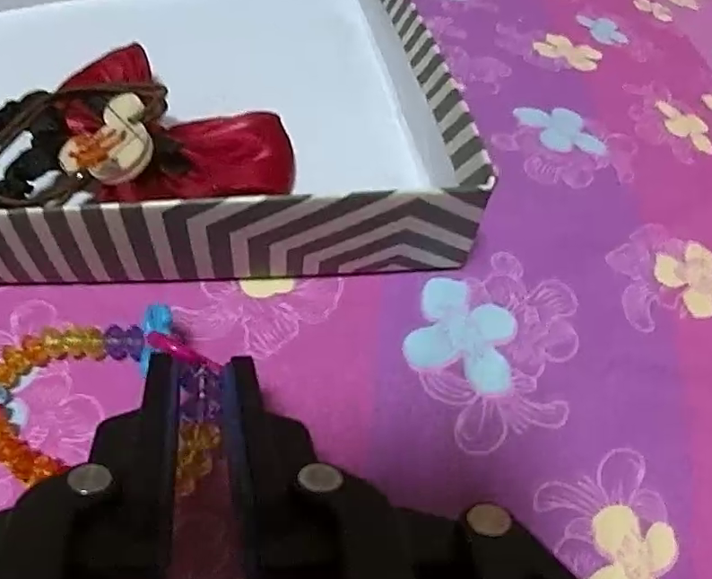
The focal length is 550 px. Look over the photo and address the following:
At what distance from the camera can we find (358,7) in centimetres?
27.3

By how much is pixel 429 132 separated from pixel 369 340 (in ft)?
0.265

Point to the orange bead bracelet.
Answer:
(29, 380)

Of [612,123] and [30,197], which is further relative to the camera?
[612,123]

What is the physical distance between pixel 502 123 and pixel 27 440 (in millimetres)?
216

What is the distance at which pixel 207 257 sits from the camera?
0.152 meters

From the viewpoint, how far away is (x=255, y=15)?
262mm

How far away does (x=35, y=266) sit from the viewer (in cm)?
14.5

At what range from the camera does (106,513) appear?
71 mm

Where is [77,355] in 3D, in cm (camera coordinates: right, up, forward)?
(-7.9, -2.0, 14.3)

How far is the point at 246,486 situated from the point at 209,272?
0.089 metres

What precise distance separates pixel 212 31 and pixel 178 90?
0.177 feet

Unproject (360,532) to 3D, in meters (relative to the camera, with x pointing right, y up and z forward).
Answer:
(0.002, -0.034, 0.073)

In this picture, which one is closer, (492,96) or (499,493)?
(499,493)

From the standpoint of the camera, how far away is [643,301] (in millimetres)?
178

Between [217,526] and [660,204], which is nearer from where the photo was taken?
[217,526]

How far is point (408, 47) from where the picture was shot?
0.211 metres

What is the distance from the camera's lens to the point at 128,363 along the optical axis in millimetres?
145
